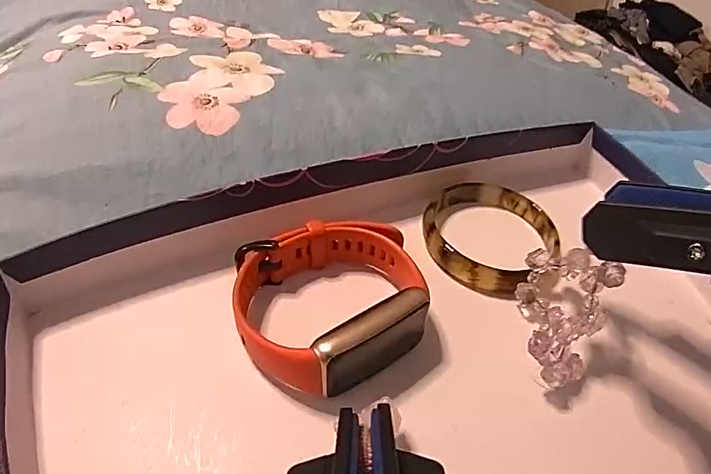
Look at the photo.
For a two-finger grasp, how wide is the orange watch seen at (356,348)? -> 6.4 cm
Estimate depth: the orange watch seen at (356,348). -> 14.1 cm
